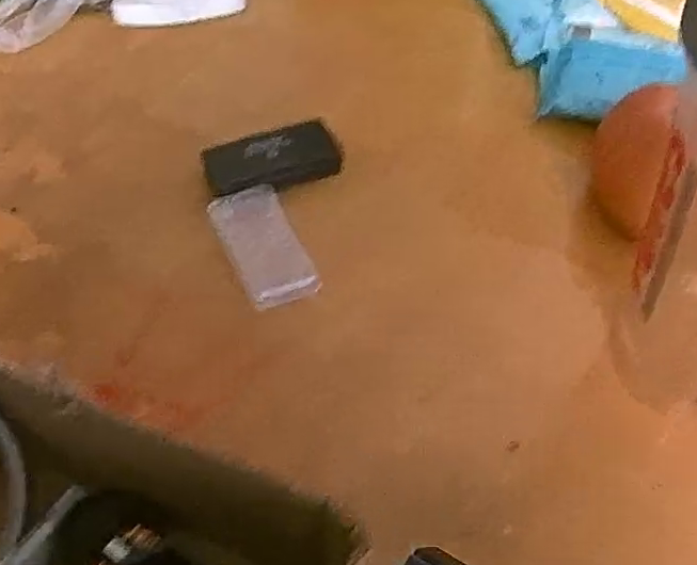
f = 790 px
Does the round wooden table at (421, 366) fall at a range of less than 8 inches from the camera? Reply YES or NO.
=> NO
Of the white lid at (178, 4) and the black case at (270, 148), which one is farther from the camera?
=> the white lid
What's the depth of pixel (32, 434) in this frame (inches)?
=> about 10.6 inches
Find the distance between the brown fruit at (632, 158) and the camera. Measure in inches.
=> about 14.3 inches
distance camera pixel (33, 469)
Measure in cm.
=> about 28.9 centimeters
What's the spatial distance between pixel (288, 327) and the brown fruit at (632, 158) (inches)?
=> about 7.2 inches
